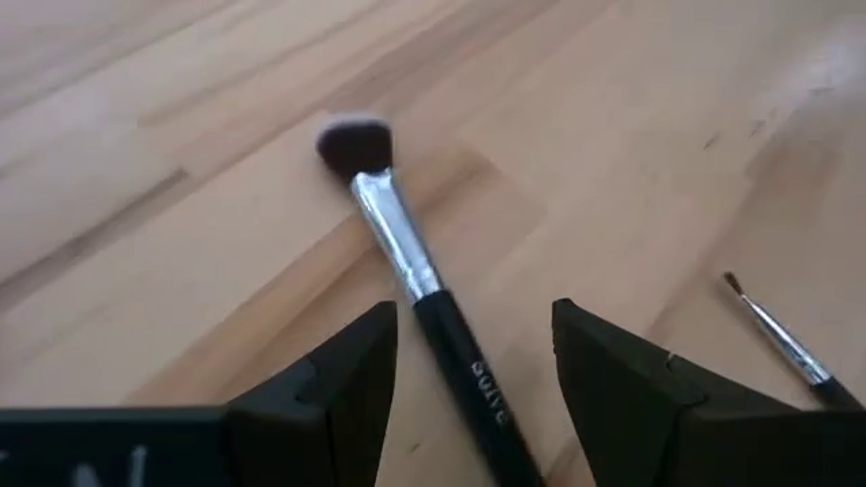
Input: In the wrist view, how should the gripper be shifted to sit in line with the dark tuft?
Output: Left 0.037 metres / up 0.038 metres.
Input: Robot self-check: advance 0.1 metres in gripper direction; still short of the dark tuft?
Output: No.
